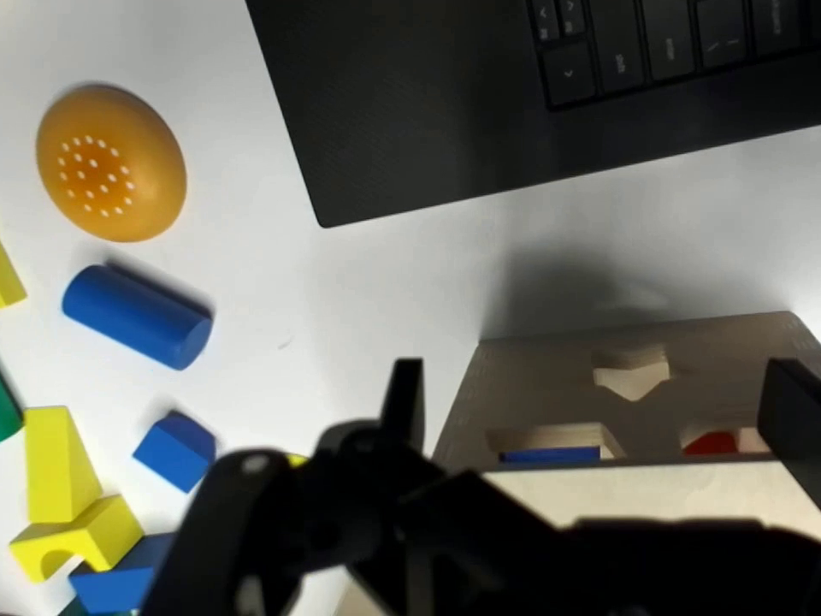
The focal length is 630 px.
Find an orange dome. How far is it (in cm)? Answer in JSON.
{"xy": [110, 163], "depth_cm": 27.2}
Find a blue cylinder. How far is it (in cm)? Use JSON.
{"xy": [137, 316], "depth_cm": 29.3}
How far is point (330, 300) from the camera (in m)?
0.300
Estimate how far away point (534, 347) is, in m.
0.278
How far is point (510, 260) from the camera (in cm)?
27.9
